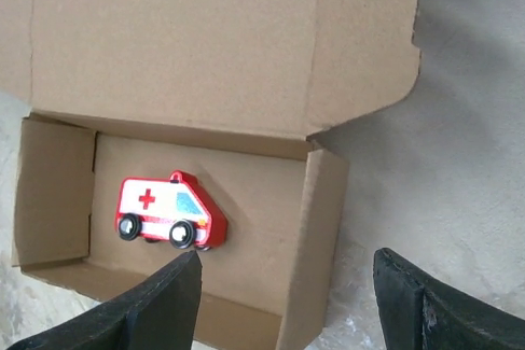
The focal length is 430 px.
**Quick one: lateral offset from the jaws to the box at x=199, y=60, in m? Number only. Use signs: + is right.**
-0.038

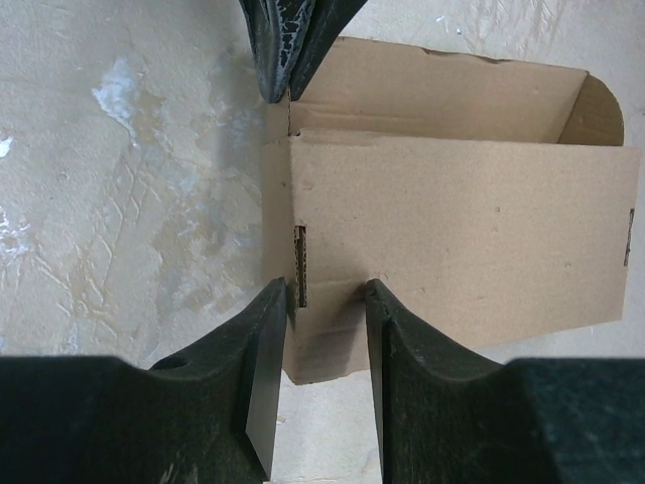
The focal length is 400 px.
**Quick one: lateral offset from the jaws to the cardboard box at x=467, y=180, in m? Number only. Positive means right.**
0.057

